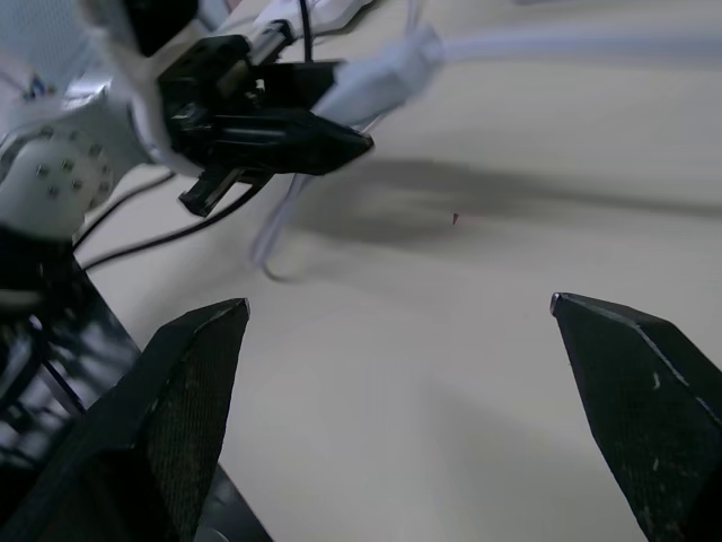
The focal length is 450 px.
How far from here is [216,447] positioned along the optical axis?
3.16 inches

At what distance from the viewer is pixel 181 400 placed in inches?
2.58

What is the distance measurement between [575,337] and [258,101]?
177 mm

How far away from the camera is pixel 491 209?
0.212m

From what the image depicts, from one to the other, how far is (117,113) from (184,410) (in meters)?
0.204

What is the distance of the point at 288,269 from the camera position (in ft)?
0.857

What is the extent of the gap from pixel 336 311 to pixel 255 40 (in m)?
0.135

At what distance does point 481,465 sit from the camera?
0.483ft

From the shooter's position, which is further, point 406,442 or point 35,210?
point 35,210

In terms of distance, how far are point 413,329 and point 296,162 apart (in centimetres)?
8.7

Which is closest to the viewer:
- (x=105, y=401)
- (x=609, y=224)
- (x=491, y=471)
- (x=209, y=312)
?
(x=105, y=401)

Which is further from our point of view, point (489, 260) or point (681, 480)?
point (489, 260)

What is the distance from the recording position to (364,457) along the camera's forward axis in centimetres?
17.5

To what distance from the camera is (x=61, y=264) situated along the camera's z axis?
243mm

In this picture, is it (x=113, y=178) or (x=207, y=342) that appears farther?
(x=113, y=178)

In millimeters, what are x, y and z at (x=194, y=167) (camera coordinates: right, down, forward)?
(-73, -47, 203)

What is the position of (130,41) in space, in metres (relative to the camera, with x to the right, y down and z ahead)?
(-0.086, -0.087, 0.168)

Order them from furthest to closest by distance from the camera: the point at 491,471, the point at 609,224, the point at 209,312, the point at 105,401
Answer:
1. the point at 609,224
2. the point at 491,471
3. the point at 209,312
4. the point at 105,401

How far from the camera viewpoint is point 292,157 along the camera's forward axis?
17.3 centimetres

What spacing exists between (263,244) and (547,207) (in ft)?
0.551

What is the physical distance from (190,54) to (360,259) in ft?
0.405

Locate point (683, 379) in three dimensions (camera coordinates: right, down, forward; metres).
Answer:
(0.047, 0.016, 0.062)

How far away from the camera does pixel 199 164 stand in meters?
0.201
